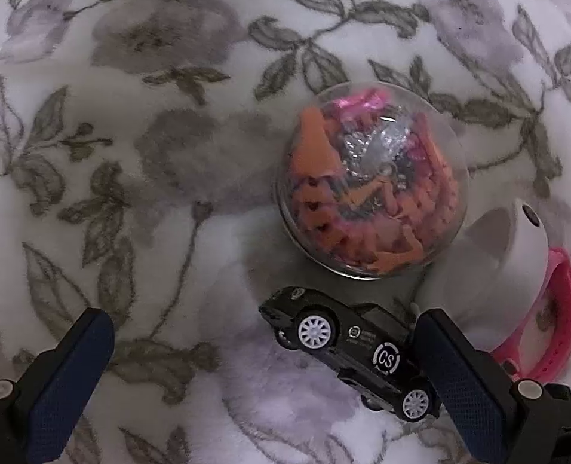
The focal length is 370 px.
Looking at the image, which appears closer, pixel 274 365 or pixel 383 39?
pixel 274 365

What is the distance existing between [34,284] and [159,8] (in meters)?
0.15

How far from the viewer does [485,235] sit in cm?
11.9

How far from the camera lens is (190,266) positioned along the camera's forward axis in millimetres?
137

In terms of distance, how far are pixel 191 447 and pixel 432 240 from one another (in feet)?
0.40

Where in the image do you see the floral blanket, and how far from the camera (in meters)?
(144,37), 0.150 meters

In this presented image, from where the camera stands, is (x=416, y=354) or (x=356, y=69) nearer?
(x=416, y=354)

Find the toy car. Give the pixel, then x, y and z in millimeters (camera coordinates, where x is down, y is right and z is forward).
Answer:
[353,351], at (36, 21, 107)

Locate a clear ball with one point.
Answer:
[371,186]

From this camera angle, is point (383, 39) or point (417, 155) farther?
point (383, 39)

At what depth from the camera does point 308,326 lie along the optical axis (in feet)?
0.34

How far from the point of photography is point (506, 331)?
100mm

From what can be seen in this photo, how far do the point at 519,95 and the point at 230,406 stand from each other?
0.665 feet

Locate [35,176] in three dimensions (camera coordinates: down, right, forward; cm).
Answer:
(-2.4, -11.3, 13.7)

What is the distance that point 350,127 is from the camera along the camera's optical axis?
12.0 centimetres

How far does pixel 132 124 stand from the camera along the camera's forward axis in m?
0.14

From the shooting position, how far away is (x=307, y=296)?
11.1 cm

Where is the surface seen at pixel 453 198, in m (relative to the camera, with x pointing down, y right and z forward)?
(-0.011, 0.061, 0.123)

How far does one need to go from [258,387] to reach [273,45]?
146 millimetres

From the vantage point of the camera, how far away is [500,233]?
0.361 feet
